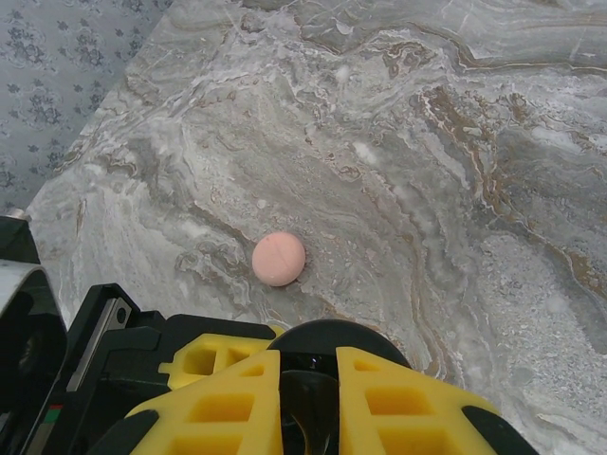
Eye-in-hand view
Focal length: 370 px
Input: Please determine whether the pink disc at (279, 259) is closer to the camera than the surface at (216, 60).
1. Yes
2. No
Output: 1
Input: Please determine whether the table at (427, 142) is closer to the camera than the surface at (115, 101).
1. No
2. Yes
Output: 2
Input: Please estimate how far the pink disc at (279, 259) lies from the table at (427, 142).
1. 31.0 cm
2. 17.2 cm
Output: 2
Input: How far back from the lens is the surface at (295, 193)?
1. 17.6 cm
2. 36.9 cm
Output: 2
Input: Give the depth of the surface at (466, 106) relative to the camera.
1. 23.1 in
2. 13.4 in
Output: 2
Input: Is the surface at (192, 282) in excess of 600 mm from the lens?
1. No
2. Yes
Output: 1
